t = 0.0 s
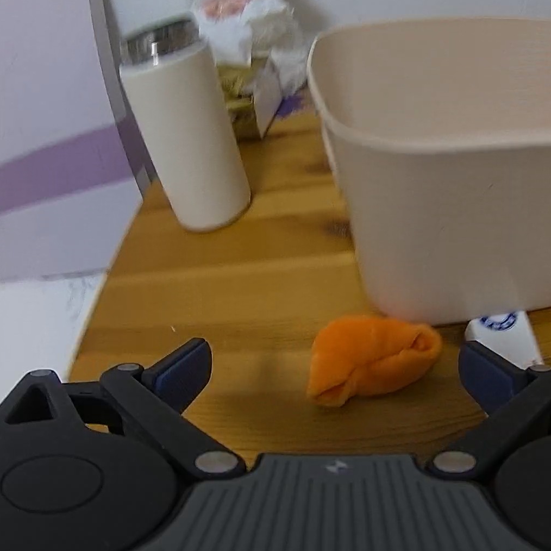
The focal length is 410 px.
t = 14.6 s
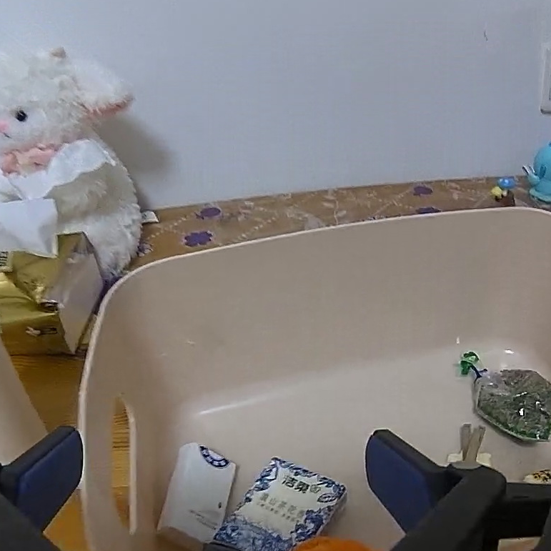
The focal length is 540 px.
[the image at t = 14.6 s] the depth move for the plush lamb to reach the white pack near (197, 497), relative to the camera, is closer
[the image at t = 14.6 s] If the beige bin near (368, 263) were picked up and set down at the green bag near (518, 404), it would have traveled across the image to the right.
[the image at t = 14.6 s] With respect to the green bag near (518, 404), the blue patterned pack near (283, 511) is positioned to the left in the frame.
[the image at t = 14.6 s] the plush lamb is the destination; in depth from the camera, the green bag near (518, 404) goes farther
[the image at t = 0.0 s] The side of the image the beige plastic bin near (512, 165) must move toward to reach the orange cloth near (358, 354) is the left.
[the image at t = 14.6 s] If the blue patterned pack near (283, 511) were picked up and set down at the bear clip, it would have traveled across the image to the right.
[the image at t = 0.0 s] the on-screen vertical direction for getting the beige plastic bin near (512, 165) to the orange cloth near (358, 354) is down
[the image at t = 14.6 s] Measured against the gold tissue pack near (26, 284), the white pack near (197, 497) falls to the right in the image.
